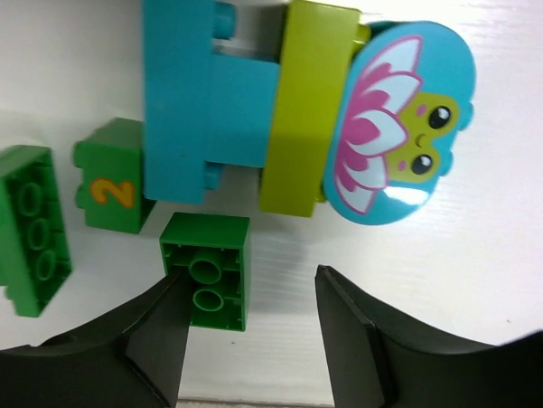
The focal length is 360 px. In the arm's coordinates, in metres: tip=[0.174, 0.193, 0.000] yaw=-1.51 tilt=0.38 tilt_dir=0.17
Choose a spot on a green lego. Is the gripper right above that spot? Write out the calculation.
Green lego: at (15, 243)
Going straight down, the gripper lands at: (253, 273)
Error right in the picture ≈ -0.086 m
Error up in the picture ≈ 0.022 m
Picture right, in the arm's axes = (cos(yaw), sin(yaw)) = (cos(-1.51), sin(-1.51)) = (0.061, -0.998)
Picture up, in the arm's axes = (-sin(yaw), cos(yaw)) = (0.998, 0.061)
Move = error right × picture right + error up × picture up = -0.086 × (0.061, -0.998) + 0.022 × (0.998, 0.061) = (0.017, 0.087) m
Target = tip + move = (0.174, 0.193) + (0.017, 0.087) = (0.191, 0.280) m
Distance to move = √(0.017² + 0.087²) = 0.089 m
Lined up (within 0.02 m)? 0.089 ≥ 0.02, so no
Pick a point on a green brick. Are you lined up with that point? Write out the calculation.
Green brick: at (114, 204)
Going straight down, the gripper lands at: (253, 273)
Error right in the picture ≈ -0.046 m
Error up in the picture ≈ 0.038 m
Picture right, in the arm's axes = (cos(yaw), sin(yaw)) = (cos(-1.51), sin(-1.51)) = (0.061, -0.998)
Picture up, in the arm's axes = (-sin(yaw), cos(yaw)) = (0.998, 0.061)
Move = error right × picture right + error up × picture up = -0.046 × (0.061, -0.998) + 0.038 × (0.998, 0.061) = (0.035, 0.048) m
Target = tip + move = (0.174, 0.193) + (0.035, 0.048) = (0.209, 0.241) m
Distance to move = √(0.035² + 0.048²) = 0.059 m
Lined up (within 0.02 m)? 0.059 ≥ 0.02, so no
